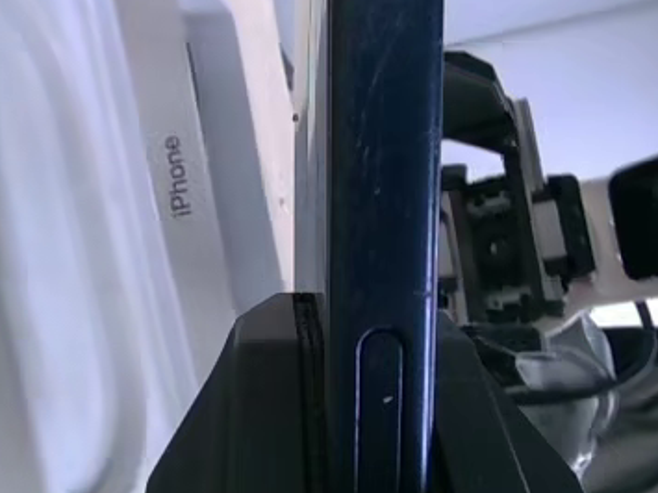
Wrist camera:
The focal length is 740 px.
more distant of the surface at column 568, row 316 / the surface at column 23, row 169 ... surface at column 568, row 316
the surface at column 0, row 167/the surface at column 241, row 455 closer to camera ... surface at column 241, row 455
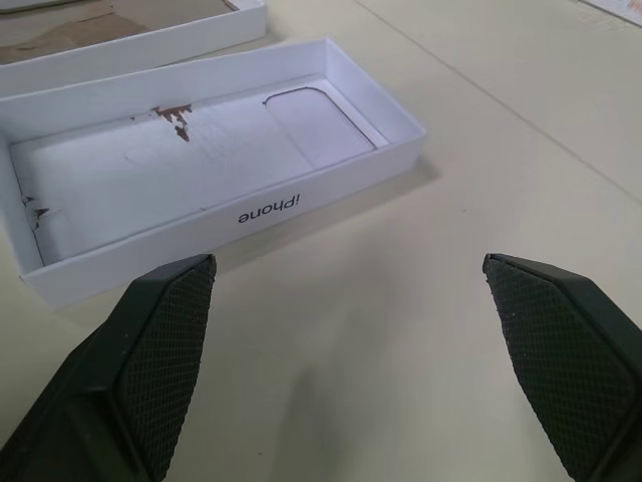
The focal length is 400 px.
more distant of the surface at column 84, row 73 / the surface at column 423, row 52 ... surface at column 423, row 52
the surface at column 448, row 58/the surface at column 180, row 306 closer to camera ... surface at column 180, row 306
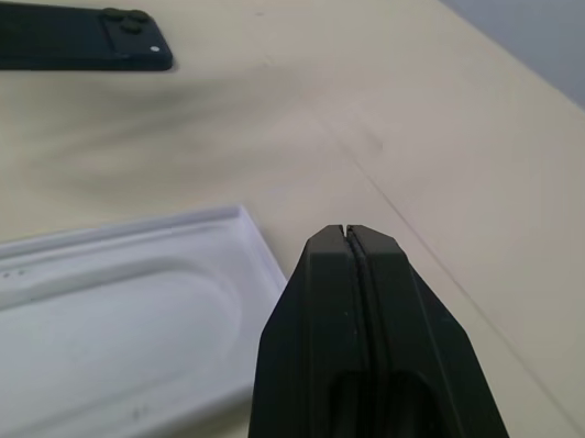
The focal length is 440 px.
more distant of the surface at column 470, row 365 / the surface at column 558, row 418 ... surface at column 558, row 418
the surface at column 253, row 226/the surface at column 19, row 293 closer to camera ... surface at column 19, row 293
